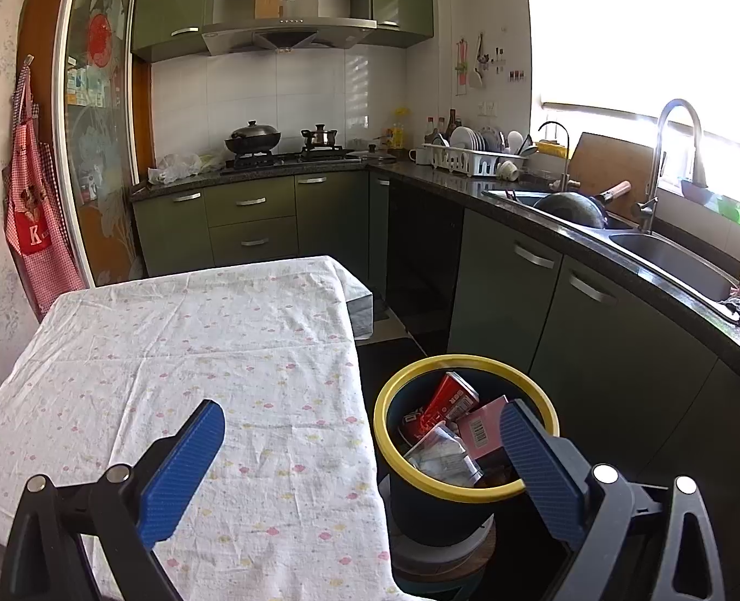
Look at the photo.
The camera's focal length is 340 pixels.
Question: the depth at point (434, 213)? (Unit: inches) Reply in plain English.
Answer: In this image, the depth of point (434, 213) is roughly 44.8 inches.

Question: Please tell me the depth of the red can at (449, 398) as seen from the camera. (Unit: inches) Reply in plain English.
Answer: The red can at (449, 398) has a depth from the camera of 16.2 inches.

Question: Say which is more distant from the camera: the pink carton at (482, 425) or point (363, 62). Reply in plain English.
Answer: In this photo, of the pink carton at (482, 425) and point (363, 62), the more distant one is point (363, 62).

Question: i need the depth for point (636, 413)
(Unit: inches) Reply in plain English.
Answer: The distance between the lens and point (636, 413) is 18.2 inches.

Question: Which sits in front relative to the camera, point (93, 154) or point (410, 582)? Reply in plain English.
Answer: Out of point (93, 154) and point (410, 582), closest to the camera is point (410, 582).

